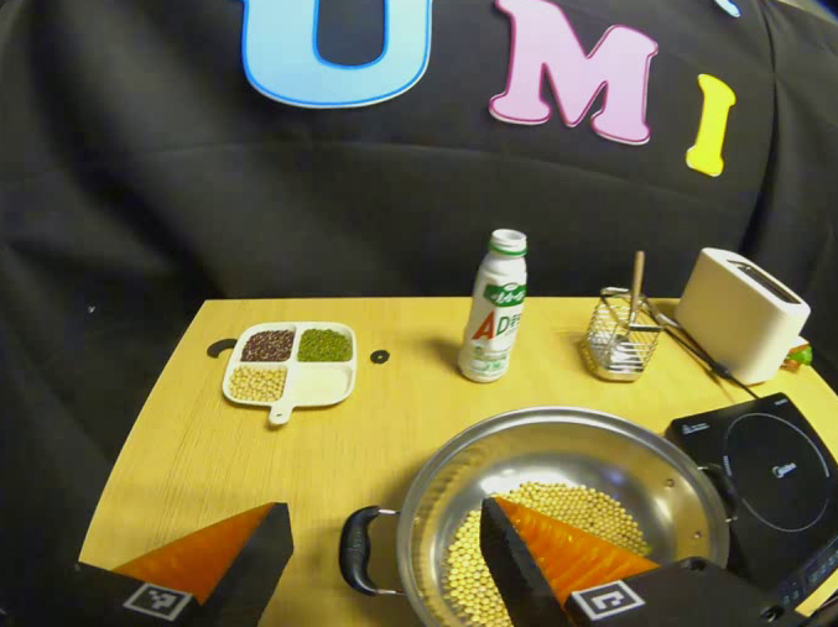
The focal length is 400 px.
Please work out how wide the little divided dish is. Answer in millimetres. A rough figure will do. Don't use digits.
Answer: one hundred sixty-two millimetres
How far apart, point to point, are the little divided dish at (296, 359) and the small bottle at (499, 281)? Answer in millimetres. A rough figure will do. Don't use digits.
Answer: two hundred sixty-eight millimetres
